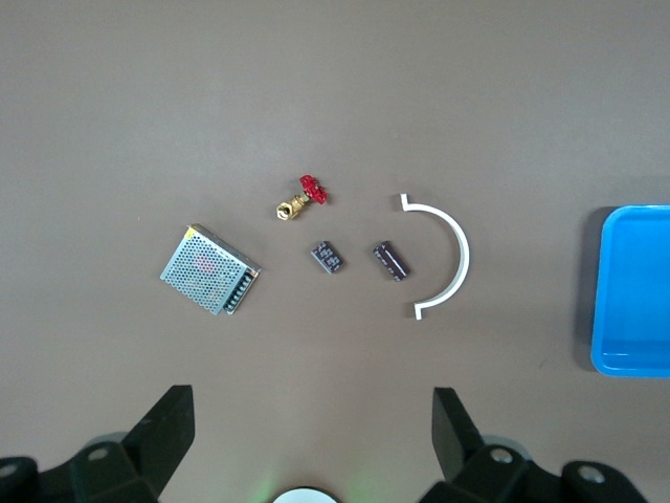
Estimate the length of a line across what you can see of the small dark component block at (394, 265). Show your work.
True size: about 6.5 cm
Opposite edges: (378, 244), (404, 277)
Size in the image = sqrt((404 - 378)^2 + (277 - 244)^2) = 42 px
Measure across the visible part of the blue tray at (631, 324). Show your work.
True size: about 26.4 cm
Opposite edges: (630, 206), (630, 376)
Size in the image = 376 - 206 = 170 px
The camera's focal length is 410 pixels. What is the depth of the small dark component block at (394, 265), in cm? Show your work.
Distance = focal length * true size / size in the image = 410 * 6.5 / 42 = 63.5 cm
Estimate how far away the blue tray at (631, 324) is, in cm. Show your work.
Distance = focal length * true size / size in the image = 410 * 26.4 / 170 = 63.7 cm
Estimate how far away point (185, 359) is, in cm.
70.1
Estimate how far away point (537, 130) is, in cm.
60.6
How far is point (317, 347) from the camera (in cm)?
68.2
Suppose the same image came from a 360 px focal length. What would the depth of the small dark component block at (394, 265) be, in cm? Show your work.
Distance = focal length * true size / size in the image = 360 * 6.5 / 42 = 55.7 cm
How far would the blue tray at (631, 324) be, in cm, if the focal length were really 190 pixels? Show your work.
Distance = focal length * true size / size in the image = 190 * 26.4 / 170 = 29.5 cm
